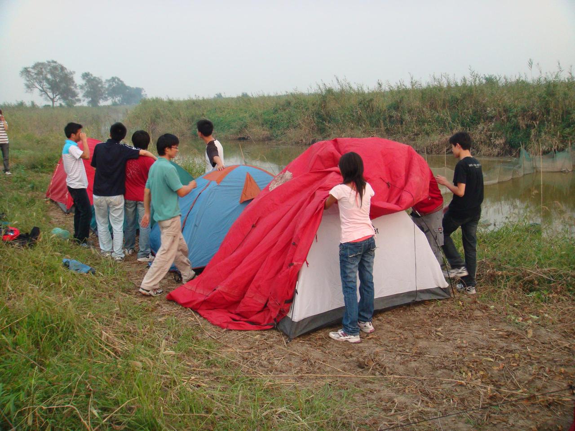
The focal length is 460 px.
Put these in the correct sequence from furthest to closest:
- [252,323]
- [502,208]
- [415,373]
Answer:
[502,208], [252,323], [415,373]

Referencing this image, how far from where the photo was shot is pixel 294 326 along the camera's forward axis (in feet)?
13.1

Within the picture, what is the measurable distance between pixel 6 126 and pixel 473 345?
34.7ft

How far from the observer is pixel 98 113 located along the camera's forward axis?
28.4 metres

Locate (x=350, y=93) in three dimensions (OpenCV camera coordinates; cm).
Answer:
(272, -530, 1978)

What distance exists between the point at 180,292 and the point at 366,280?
190cm

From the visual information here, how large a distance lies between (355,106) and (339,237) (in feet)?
51.0

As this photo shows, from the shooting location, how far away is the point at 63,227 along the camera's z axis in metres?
7.04

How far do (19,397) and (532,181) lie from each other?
10975 millimetres

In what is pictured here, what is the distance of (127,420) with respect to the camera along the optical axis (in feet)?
8.20

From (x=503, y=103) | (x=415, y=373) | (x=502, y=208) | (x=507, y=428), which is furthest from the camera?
(x=503, y=103)

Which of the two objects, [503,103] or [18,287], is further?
[503,103]

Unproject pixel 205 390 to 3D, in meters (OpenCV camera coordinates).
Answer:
(-0.54, 1.14, 2.97)

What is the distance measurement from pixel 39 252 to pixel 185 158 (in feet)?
28.6

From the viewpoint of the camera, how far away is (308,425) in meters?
2.73

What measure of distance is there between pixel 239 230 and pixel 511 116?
41.6 feet

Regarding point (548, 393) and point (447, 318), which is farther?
point (447, 318)

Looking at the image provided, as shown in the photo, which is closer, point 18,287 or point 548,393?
point 548,393

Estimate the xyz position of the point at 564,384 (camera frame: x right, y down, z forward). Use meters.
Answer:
(1.99, 1.21, 3.27)

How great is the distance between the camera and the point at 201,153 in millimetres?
17531

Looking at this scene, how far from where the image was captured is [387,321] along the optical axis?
436 cm

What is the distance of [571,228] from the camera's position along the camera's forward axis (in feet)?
23.2

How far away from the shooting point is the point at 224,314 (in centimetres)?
433
